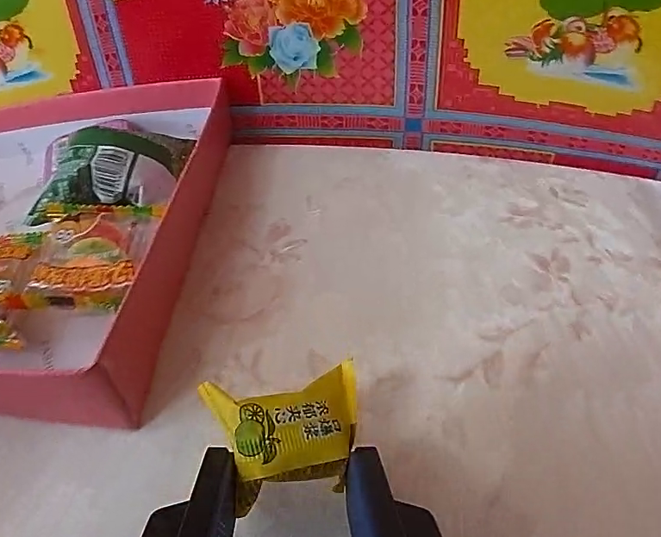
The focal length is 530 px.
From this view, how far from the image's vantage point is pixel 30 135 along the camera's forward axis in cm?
26.0

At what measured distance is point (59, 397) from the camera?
0.428 feet

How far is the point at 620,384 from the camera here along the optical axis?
147 millimetres

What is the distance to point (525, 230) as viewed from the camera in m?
0.20

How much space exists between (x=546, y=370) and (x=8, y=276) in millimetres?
184

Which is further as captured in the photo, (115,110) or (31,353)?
(115,110)

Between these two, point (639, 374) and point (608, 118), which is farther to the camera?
point (608, 118)

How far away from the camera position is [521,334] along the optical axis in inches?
6.49

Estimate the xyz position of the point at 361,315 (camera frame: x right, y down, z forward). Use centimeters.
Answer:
(1.0, 1.6, 17.5)

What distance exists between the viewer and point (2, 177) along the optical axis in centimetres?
24.9

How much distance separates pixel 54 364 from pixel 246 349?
0.218 ft

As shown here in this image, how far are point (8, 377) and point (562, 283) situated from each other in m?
0.18

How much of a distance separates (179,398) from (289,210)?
95 millimetres

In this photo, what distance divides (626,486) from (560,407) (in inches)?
1.26

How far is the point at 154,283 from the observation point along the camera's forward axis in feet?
0.51

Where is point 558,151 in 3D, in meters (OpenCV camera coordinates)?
(0.116, -0.062, 0.248)

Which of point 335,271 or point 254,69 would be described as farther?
point 254,69

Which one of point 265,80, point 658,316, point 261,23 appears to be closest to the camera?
point 658,316

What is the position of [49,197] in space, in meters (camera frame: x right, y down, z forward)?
(-0.109, -0.030, 0.185)

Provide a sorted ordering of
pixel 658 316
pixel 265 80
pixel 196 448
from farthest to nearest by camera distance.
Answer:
1. pixel 265 80
2. pixel 658 316
3. pixel 196 448

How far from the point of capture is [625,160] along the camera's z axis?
0.800 feet

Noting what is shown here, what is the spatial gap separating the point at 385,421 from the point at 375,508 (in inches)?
2.33

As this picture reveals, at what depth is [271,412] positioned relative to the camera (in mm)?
111
